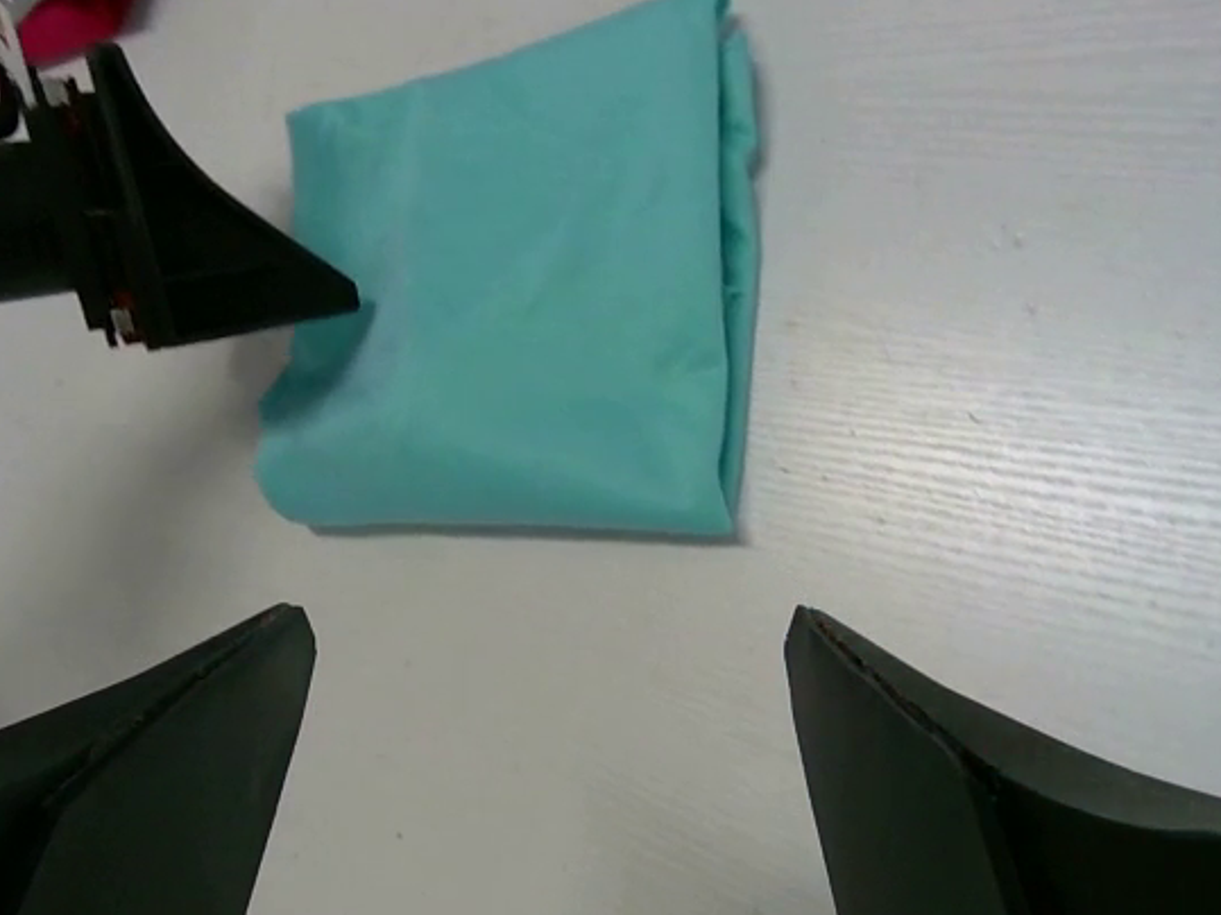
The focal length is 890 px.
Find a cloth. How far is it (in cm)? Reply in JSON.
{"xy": [535, 211], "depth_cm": 35.3}
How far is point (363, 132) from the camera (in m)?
0.393
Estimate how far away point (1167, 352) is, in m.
0.250
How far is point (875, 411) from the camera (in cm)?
28.9
